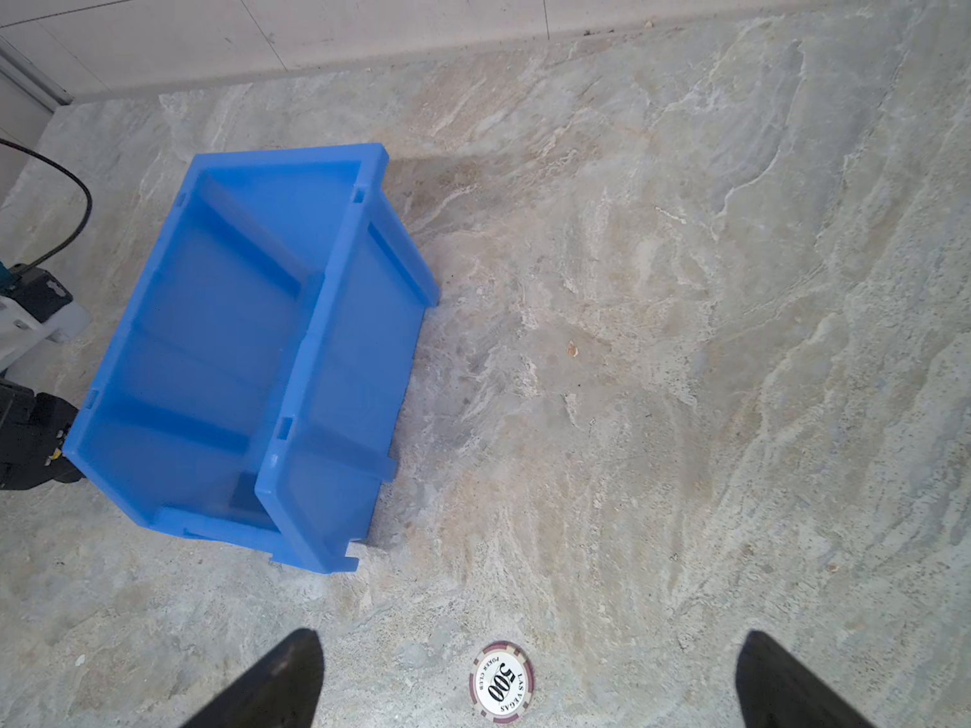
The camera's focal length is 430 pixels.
Vertical misalignment, gripper frame, to the poker chip: how much and which way? Use a full sentence. In the gripper's frame, the poker chip sits relative to its pointing line, up or down, at 0.172m down.
Please report the left/right offset of the bin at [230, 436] from the gripper. Use a full sentence. Lining my fingers up with the bin takes a sideways move of 0.240m to the left.
remaining gripper advance to the bin? Use a full sentence. Depth-wise, along the approach, the bin lies in front of the fingers by 0.226m.
Would you say the poker chip is left or right of the gripper? Use a full sentence. In this image, the poker chip sits on the gripper's left.
Robot, how far forward along the approach axis is the poker chip from your fingertips? Use a full sentence. The gripper's remaining advance to be level with the poker chip is 0.098m.
